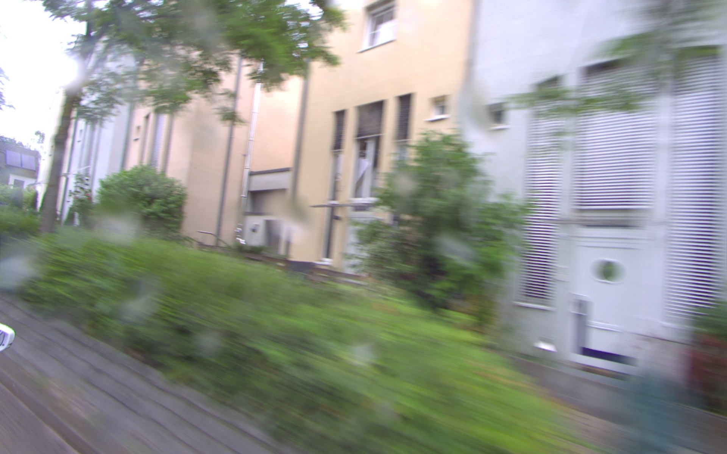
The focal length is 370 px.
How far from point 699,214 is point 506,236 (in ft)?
8.64

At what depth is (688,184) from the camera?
18.1 feet

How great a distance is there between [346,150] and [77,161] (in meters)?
14.7

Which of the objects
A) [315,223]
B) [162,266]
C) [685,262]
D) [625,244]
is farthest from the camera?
[315,223]

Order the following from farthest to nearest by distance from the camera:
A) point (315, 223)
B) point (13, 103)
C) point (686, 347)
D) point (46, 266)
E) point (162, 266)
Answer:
point (13, 103), point (315, 223), point (686, 347), point (46, 266), point (162, 266)

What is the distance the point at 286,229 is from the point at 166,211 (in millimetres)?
3274

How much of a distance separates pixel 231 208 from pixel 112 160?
19.2 ft

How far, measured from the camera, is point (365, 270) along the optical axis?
643 centimetres

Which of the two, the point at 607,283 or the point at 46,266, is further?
the point at 607,283

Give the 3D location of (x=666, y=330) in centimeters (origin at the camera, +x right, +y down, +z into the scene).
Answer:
(150, 45, 185)

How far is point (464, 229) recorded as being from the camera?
6272 millimetres

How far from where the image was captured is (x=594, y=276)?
20.3 feet

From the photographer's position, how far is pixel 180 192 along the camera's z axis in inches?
433

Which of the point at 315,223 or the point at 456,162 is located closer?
the point at 456,162

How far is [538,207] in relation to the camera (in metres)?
6.78

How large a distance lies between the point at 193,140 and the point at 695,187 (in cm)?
1189

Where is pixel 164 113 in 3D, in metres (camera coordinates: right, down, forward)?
(-3.12, -1.85, 5.80)

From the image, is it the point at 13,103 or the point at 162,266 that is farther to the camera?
the point at 13,103

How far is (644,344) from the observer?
17.9 ft

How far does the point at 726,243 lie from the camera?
16.8 ft

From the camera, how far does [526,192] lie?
22.6ft

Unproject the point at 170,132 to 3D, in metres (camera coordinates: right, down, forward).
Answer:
(-6.71, -3.47, 12.87)

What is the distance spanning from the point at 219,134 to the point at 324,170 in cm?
423
